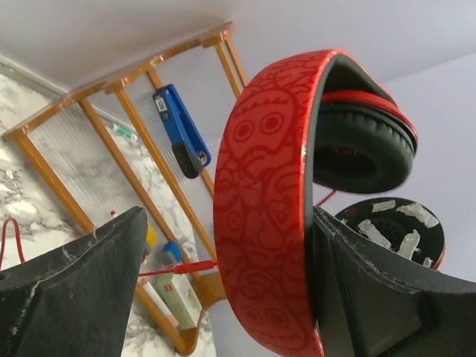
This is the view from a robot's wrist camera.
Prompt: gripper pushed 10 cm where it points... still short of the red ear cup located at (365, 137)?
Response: no

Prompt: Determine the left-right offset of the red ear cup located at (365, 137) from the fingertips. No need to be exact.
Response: 3 in to the right

